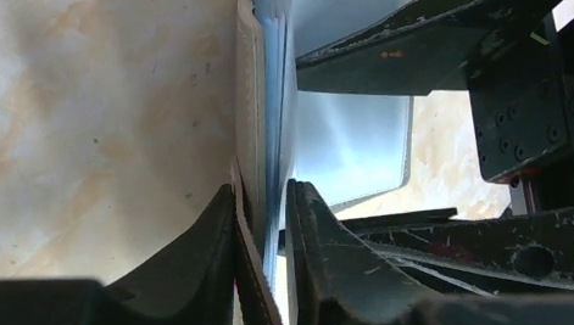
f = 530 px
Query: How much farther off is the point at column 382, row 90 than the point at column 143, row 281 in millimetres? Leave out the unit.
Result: 122
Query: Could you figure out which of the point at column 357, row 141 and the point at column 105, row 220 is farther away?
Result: point at column 357, row 141
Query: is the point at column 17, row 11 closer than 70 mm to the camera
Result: no
